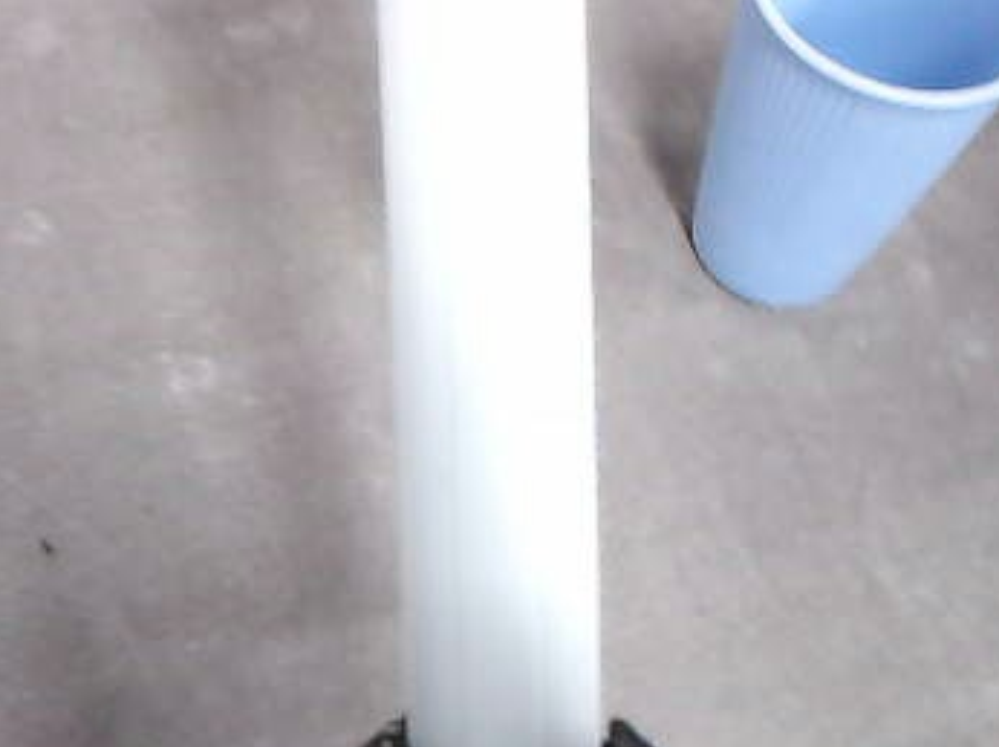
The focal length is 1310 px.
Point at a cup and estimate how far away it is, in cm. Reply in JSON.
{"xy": [893, 18], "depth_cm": 39.2}
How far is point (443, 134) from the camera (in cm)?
11.1
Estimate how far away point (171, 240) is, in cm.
40.9
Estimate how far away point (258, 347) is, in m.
0.395
